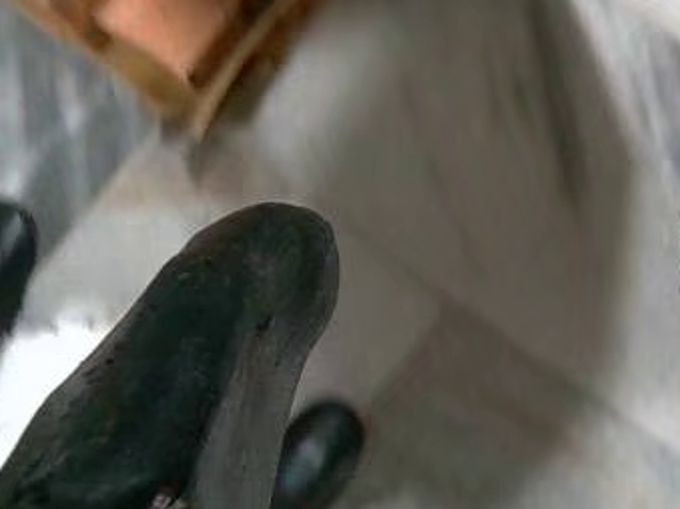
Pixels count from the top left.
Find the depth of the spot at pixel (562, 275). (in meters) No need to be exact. 0.68 m, roughly.
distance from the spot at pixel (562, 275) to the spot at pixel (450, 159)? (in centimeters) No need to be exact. Approximately 14 cm.
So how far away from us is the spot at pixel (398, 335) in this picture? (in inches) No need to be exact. About 27 in.
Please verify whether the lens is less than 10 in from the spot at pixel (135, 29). no
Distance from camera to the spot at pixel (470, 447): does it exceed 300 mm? yes
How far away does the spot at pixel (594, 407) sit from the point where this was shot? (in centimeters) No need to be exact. It's roughly 67 cm from the lens.
